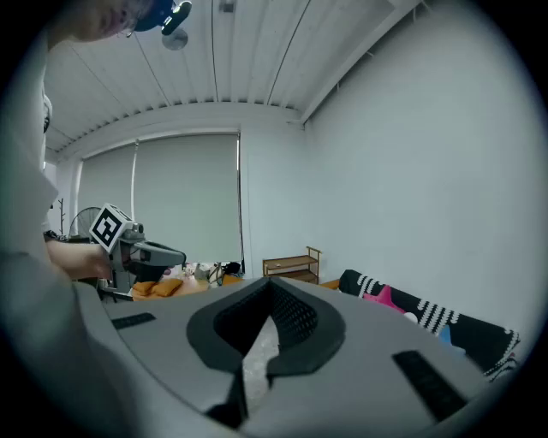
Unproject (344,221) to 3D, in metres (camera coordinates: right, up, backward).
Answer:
(0.783, -0.050, -1.325)

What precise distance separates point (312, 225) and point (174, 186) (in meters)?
2.081

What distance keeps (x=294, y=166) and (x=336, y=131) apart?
2.447 ft

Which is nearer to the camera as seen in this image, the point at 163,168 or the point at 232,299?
the point at 232,299

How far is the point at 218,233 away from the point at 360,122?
2.128 metres

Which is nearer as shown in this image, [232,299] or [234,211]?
[232,299]

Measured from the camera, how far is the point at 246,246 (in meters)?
1.653

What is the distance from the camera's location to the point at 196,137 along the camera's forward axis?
1619 millimetres

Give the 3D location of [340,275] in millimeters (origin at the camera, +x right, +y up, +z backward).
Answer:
(785, -691, -1353)

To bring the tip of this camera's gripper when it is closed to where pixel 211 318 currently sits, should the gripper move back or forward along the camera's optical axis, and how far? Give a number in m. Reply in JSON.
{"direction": "back", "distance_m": 0.058}

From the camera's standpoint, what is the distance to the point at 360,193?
111.9cm

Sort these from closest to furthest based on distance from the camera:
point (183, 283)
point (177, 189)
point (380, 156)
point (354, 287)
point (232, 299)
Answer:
point (232, 299)
point (380, 156)
point (354, 287)
point (183, 283)
point (177, 189)

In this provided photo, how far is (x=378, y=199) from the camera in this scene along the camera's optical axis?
3.067 ft

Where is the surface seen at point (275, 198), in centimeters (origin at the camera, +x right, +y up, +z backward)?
(2.0, 25.4, -175.1)

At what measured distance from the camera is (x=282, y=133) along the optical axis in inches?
71.06

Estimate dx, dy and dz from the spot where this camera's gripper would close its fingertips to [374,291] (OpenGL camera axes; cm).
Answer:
(86.4, -58.4, -73.8)

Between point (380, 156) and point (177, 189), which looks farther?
point (177, 189)

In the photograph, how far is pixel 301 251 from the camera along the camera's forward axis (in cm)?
180.9

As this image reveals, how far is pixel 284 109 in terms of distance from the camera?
5.935ft

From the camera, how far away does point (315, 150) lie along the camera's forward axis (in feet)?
5.846

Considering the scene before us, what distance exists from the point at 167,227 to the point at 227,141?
1.538 meters

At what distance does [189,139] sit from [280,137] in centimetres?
139.9

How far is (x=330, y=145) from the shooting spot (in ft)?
4.833

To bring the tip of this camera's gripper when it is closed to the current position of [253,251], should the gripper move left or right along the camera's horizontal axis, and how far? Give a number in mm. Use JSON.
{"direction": "left", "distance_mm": 269}

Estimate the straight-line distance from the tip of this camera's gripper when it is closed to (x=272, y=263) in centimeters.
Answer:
155.1

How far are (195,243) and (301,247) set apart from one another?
150.4 cm

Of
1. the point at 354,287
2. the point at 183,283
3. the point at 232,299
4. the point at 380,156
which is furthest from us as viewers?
the point at 183,283
